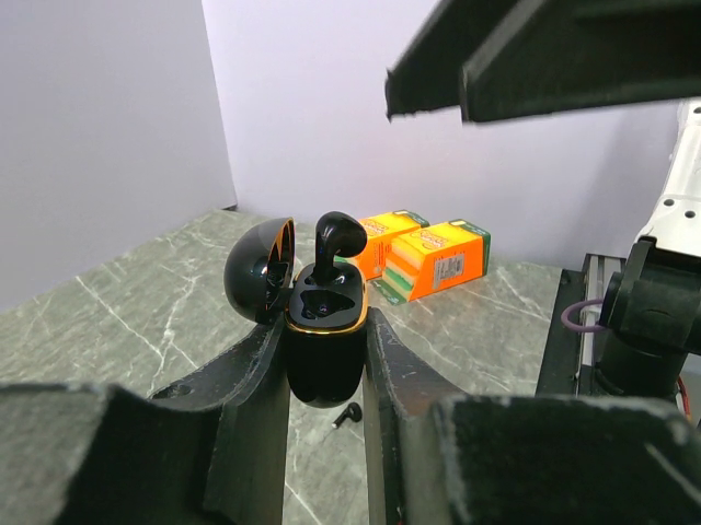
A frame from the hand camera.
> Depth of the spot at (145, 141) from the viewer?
0.759 m
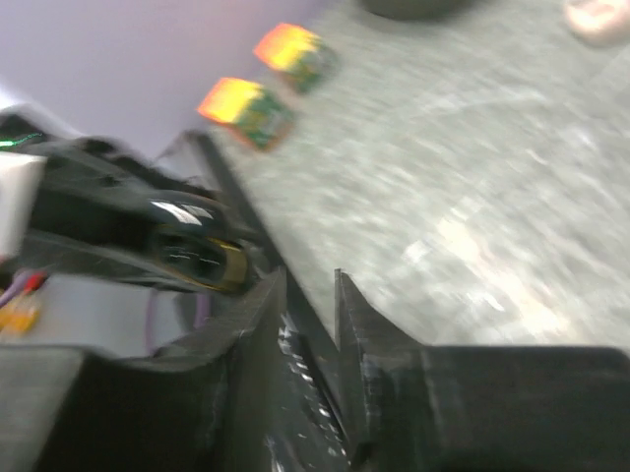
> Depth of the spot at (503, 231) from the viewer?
0.336 m
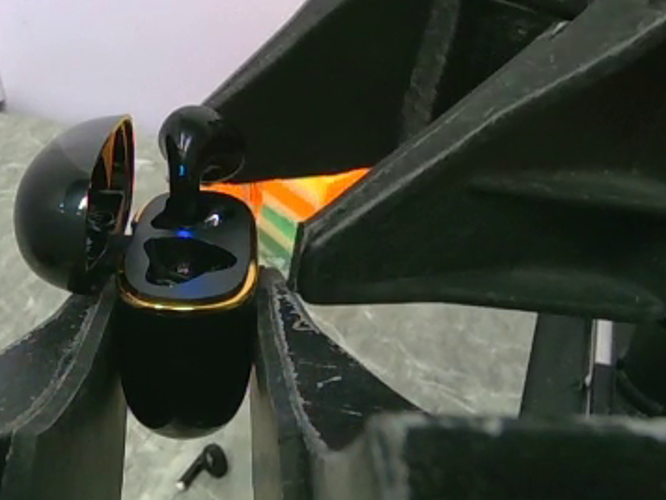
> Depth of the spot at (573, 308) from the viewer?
0.152 m
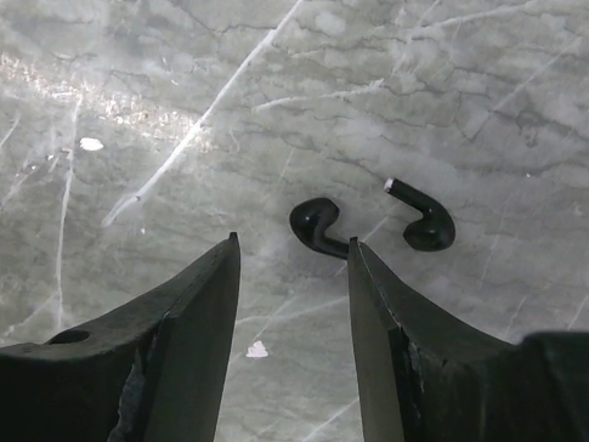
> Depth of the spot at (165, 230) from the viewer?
0.189 m
